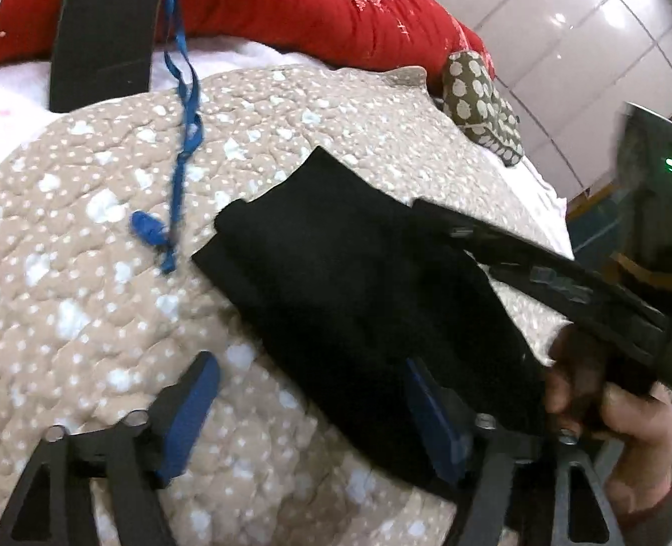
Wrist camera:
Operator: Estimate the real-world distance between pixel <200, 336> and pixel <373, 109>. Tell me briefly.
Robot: Pixel <373, 109> lies at a distance from pixel <200, 336> of about 34.6 centimetres.
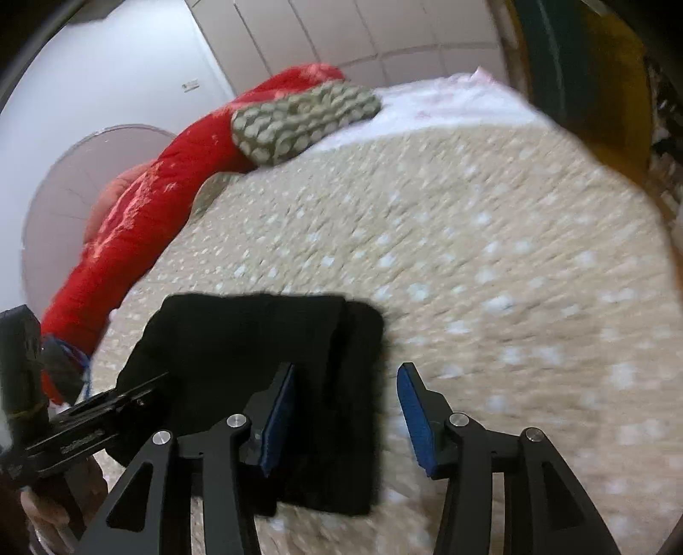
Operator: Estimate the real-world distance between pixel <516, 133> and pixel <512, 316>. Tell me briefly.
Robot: Pixel <512, 316> lies at a distance from pixel <516, 133> of about 34.5 centimetres.
